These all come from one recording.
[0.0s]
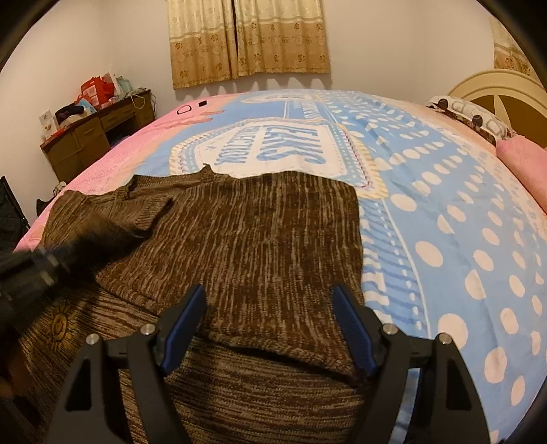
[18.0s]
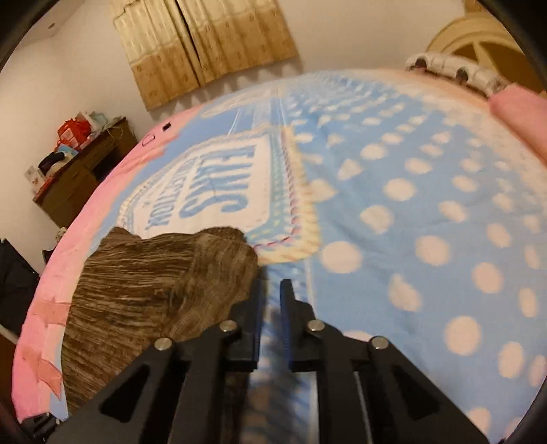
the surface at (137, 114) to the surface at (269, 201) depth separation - 146.3 centimeters
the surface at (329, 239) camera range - 17.3 centimeters
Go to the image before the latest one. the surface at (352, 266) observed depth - 13.8 centimeters
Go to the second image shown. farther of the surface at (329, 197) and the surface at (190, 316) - The surface at (329, 197)
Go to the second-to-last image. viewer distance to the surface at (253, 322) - 11.5 centimeters
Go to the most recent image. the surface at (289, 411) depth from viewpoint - 9.4 centimeters
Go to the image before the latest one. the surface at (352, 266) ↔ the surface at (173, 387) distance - 14.3 centimeters
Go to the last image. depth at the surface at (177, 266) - 15.4 centimeters
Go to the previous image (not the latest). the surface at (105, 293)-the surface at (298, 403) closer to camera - The surface at (298, 403)
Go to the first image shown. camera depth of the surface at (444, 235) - 15.6 centimeters
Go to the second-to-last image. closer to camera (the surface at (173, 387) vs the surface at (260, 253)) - The surface at (173, 387)
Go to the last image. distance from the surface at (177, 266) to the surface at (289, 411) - 13.3 centimeters
